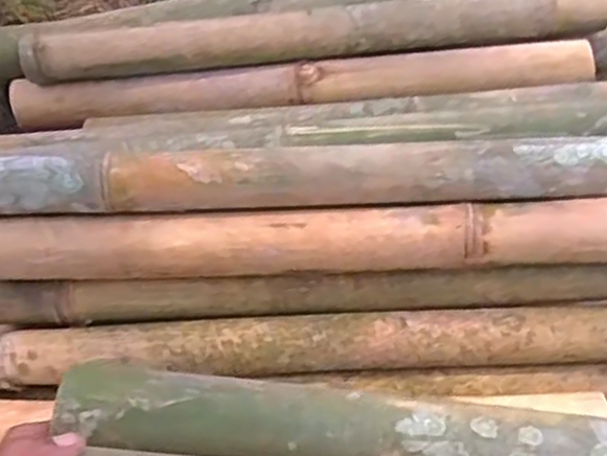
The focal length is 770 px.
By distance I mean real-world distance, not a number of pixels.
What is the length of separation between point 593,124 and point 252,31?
39.3 cm

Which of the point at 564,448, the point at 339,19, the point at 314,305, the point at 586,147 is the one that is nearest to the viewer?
the point at 564,448

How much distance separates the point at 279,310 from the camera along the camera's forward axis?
780mm

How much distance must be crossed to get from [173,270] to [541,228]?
0.35 meters

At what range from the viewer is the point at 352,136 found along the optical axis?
0.75 metres

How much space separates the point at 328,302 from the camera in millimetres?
770

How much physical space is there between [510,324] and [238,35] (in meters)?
0.44

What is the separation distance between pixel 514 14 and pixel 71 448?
72.4 centimetres

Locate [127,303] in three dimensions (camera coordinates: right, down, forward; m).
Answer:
(-0.177, 0.077, 0.789)

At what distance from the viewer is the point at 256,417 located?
447 millimetres

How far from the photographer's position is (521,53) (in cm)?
89.2

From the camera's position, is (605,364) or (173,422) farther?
(605,364)

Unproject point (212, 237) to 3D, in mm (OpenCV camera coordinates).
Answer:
(-85, 9, 726)

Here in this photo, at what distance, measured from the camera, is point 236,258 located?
72.8 centimetres

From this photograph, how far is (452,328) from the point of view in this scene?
0.74 meters

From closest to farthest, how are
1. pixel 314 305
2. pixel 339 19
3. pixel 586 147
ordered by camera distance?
pixel 586 147, pixel 314 305, pixel 339 19

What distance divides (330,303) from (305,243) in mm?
84

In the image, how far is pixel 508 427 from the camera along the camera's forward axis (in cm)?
44.2

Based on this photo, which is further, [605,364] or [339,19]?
[339,19]

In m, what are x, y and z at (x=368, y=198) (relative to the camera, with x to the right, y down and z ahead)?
(0.060, -0.028, 0.717)

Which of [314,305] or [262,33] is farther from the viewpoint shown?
[262,33]

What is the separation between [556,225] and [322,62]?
35.1 centimetres

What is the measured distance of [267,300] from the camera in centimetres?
77.9
